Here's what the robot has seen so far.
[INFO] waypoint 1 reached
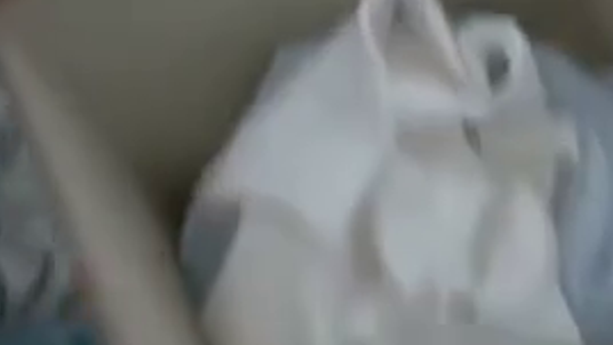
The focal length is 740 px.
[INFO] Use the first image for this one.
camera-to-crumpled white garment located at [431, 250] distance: 27 cm.
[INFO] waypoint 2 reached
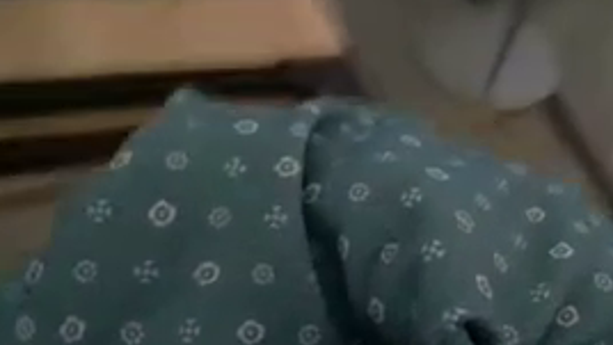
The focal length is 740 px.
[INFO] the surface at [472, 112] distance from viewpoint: 169 cm.
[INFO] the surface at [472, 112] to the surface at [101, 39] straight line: 123 cm.
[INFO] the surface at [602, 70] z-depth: 190 cm.
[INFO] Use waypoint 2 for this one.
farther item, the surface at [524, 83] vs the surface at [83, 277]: The surface at [524, 83].
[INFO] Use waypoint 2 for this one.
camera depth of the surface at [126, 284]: 12 cm.
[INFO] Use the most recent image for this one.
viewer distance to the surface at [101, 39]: 58 cm.
